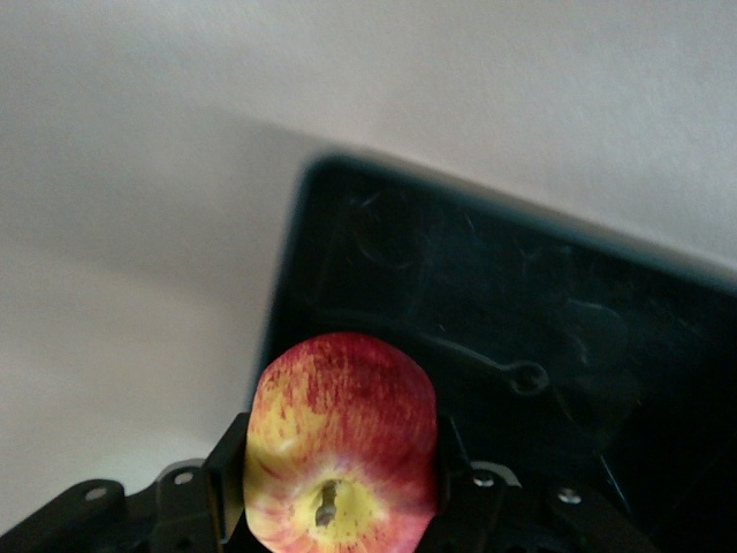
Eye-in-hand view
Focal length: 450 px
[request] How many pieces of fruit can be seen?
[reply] Just one
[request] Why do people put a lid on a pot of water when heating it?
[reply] A lid keeps the heat in, so the water boils sooner.
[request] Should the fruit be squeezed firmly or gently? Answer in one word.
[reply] Gently
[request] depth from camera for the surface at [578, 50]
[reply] Approximately 22.6 centimetres
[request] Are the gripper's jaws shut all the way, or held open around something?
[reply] Partly open, around an apple
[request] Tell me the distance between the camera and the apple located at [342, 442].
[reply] Approximately 12.6 centimetres
